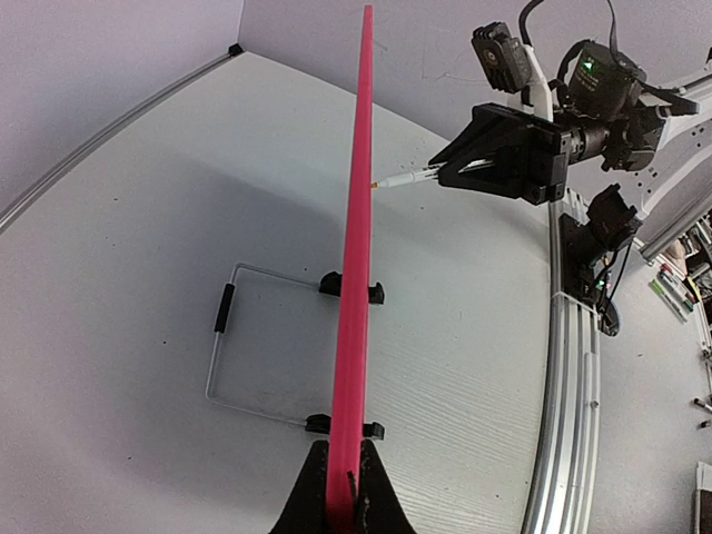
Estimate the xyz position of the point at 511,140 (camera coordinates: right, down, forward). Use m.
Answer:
(0.128, -0.093, 0.266)

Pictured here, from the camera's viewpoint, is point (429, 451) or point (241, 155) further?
point (241, 155)

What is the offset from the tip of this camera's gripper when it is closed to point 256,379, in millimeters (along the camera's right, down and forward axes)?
(-88, 65, 257)

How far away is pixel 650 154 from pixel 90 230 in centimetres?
63.8

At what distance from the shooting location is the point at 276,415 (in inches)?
13.19

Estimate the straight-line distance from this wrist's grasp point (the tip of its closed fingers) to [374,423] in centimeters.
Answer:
27.1

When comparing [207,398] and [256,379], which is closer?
[207,398]

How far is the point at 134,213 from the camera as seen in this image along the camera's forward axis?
16.42 inches

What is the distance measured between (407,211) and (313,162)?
0.158 m

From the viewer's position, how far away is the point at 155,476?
0.882 ft

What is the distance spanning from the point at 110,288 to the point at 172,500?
0.227 meters

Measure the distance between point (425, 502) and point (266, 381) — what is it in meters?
0.202

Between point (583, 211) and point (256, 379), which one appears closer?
point (256, 379)

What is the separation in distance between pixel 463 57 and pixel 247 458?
70.3 cm

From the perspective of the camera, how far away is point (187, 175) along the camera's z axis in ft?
1.557

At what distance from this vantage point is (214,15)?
61.5cm

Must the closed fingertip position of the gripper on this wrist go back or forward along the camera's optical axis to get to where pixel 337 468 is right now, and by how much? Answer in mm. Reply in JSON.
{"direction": "back", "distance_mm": 22}

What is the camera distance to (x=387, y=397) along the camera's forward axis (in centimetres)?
37.6

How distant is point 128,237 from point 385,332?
1.052 feet

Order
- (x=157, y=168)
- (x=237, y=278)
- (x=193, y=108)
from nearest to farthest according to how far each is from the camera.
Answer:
(x=237, y=278) → (x=157, y=168) → (x=193, y=108)

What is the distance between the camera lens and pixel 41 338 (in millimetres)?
299

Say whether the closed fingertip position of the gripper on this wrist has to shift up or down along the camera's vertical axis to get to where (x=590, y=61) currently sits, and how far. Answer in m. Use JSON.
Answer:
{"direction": "up", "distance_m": 0.224}

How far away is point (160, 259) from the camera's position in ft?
1.292

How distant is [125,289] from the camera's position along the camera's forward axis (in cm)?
36.1

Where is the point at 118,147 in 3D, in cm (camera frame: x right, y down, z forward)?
(-33.5, -16.6, 47.1)

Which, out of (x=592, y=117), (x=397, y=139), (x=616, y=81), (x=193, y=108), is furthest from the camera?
(x=397, y=139)

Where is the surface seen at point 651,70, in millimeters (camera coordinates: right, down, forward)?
(566, -352, 482)
